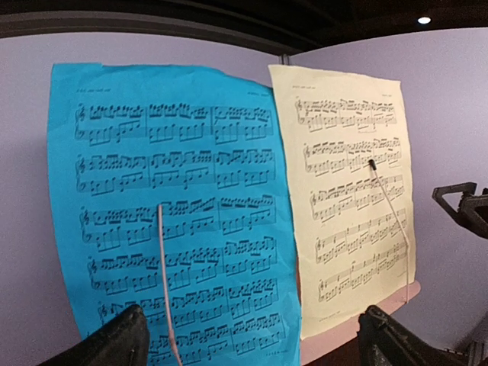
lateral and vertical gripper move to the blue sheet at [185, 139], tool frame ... left 2.1 in, up 1.7 in
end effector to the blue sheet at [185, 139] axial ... 5.2 in
